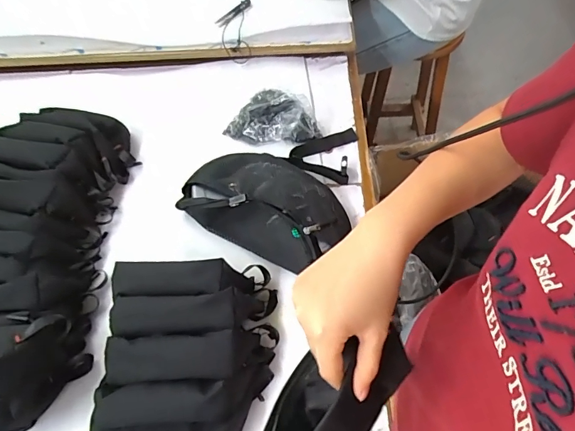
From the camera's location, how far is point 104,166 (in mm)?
680

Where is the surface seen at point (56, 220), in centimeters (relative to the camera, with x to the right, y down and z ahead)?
(-33.1, 0.8, 59.9)

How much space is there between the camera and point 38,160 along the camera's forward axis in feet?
2.051

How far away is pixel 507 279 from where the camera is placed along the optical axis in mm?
234

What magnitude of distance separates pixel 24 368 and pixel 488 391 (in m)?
0.474

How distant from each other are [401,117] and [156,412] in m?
1.361

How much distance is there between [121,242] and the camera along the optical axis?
2.116 feet

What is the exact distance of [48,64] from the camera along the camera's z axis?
2.748ft

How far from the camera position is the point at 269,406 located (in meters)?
0.498

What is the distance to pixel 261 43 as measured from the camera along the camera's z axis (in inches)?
30.53

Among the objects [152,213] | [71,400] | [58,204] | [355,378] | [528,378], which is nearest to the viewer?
[528,378]

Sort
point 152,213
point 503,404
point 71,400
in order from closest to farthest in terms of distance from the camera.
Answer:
point 503,404
point 71,400
point 152,213

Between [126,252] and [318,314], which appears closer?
[318,314]

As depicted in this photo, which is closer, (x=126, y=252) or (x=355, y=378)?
(x=355, y=378)

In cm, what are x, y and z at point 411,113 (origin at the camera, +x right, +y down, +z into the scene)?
(48.2, -39.7, 149.6)

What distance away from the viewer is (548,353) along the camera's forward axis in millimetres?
198

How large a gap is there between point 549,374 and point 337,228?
1.230 feet

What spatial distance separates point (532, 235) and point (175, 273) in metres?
0.418

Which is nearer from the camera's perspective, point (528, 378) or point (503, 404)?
point (528, 378)

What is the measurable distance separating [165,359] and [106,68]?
62.7 centimetres

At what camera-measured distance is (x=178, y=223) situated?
64.5 cm

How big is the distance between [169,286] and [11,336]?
0.173 m

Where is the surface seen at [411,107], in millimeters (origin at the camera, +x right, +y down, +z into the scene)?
(470, -411, 1468)
